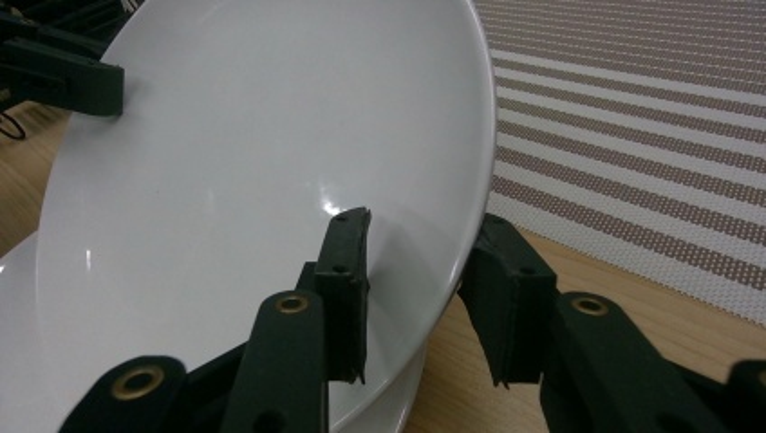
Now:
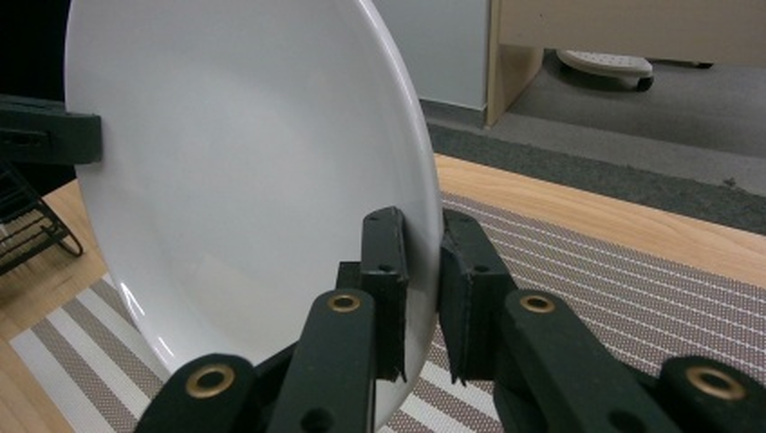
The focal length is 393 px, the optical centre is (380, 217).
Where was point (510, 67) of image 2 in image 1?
out of view
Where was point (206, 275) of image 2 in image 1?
out of view
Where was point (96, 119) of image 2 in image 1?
moved
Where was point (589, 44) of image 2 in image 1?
out of view
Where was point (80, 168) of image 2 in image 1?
moved
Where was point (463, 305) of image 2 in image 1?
on the gripper
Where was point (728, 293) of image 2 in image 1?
out of view
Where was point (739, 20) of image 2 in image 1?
out of view
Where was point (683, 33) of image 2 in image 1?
out of view
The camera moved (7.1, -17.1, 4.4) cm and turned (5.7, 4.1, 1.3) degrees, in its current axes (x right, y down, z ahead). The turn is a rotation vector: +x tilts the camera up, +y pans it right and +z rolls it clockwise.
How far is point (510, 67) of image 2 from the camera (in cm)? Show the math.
Match in image 1: out of view, so can't triangulate
Depth by eye ~ 151.2 cm
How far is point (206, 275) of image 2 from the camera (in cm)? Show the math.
Match in image 1: out of view, so can't triangulate
Depth by eye ~ 18.4 cm
